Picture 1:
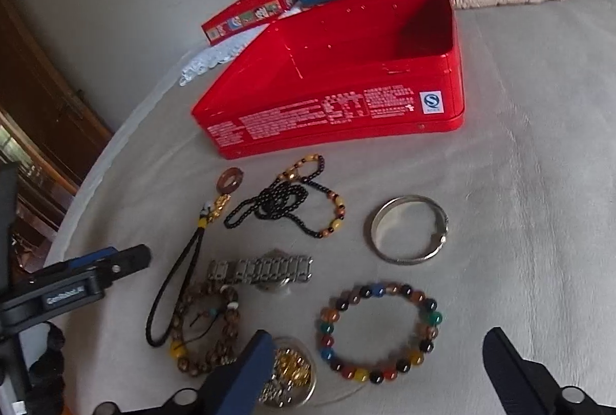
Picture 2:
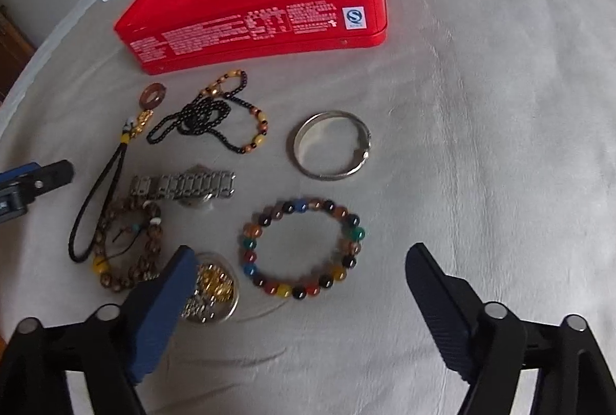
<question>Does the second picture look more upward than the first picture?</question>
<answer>No</answer>
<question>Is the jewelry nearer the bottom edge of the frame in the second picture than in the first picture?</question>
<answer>No</answer>
